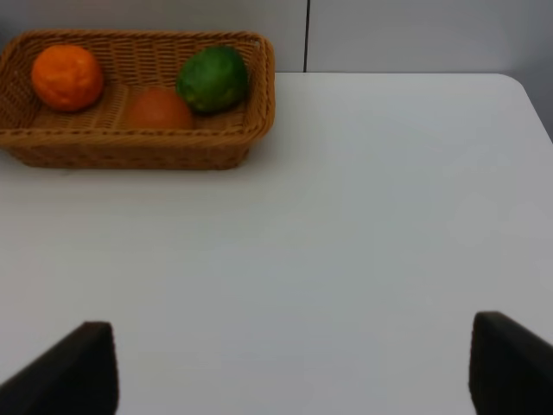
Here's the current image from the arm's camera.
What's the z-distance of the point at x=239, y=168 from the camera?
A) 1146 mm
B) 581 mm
B) 581 mm

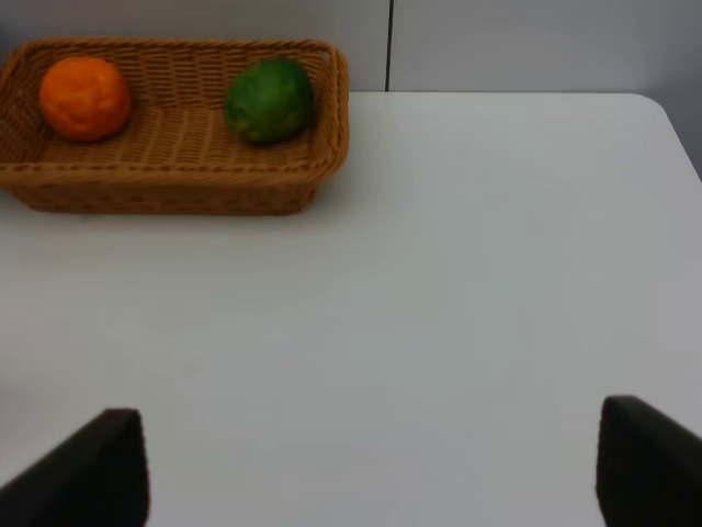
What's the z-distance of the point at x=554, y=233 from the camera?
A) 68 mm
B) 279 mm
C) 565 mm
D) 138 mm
C) 565 mm

